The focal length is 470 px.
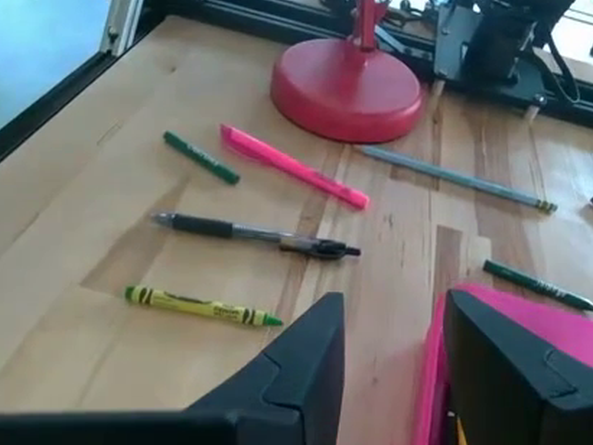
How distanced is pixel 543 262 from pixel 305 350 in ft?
1.080

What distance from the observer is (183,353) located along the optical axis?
263mm

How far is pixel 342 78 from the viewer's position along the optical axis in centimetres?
43.6

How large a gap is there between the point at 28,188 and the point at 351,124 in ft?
0.805

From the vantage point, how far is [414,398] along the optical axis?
0.258 meters

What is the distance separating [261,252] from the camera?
1.043 ft

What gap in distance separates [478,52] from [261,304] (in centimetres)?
36.7

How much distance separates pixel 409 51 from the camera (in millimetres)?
501

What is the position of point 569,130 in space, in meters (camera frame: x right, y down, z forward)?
(0.298, -0.100, 0.482)

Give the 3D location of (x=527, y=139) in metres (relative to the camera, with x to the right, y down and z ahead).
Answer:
(0.237, -0.085, 0.458)

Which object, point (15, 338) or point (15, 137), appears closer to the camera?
point (15, 338)

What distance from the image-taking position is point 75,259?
0.297 m

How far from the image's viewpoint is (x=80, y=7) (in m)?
0.510

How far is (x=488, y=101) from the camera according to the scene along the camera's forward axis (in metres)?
0.497

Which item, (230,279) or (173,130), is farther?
(173,130)

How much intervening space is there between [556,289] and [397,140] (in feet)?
0.619

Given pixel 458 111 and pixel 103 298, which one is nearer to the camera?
pixel 103 298

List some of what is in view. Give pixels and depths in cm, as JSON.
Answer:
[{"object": "yellow-green crayon", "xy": [202, 305], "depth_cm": 27.8}, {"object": "pink pen", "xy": [295, 166], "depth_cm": 37.1}, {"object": "black pen", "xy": [256, 234], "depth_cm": 32.1}, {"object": "green crayon", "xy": [199, 156], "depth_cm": 36.8}]
